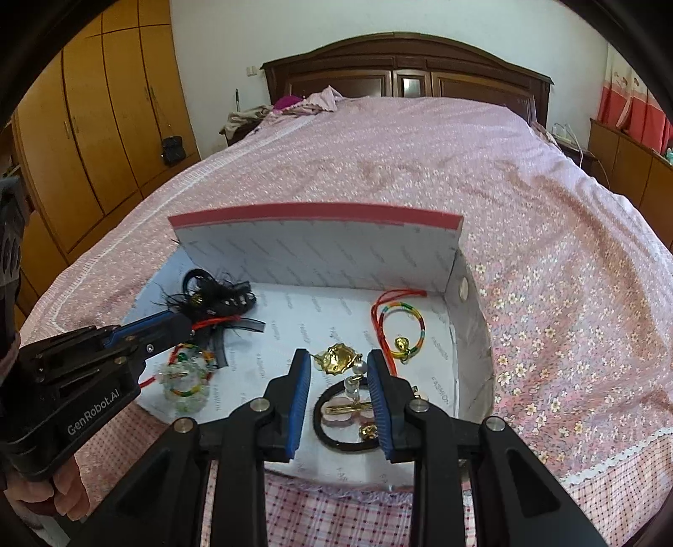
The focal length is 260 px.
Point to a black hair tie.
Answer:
(337, 438)

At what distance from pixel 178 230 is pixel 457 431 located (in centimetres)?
28.1

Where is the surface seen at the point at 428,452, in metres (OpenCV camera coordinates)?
(0.024, 0.042, 0.055)

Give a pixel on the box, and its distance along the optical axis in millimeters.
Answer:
[320, 253], 216 millimeters

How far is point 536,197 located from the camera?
338 mm

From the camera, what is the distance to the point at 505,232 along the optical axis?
276 millimetres

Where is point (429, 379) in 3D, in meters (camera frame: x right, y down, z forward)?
(0.063, 0.060, 0.163)

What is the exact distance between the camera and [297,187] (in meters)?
0.419

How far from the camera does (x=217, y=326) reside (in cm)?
21.0

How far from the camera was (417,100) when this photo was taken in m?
1.072

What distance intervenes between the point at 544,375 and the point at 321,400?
167 millimetres

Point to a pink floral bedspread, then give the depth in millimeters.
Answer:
(421,160), 471 millimeters

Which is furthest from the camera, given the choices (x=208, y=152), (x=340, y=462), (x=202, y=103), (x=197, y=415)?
(x=208, y=152)

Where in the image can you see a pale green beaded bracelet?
(187,381)

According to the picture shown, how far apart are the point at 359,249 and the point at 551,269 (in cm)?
21.8

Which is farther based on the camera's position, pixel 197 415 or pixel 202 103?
pixel 202 103

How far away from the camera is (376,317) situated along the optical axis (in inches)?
8.19

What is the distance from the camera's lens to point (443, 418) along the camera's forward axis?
6.9 centimetres

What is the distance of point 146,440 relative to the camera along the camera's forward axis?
5.49 inches

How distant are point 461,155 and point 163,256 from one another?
2.110 ft

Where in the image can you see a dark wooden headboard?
(404, 72)

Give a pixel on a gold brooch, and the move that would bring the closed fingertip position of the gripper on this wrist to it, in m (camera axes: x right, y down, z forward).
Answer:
[337, 358], offset (-0.001, -0.004, -0.006)

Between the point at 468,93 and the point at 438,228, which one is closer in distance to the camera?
the point at 438,228
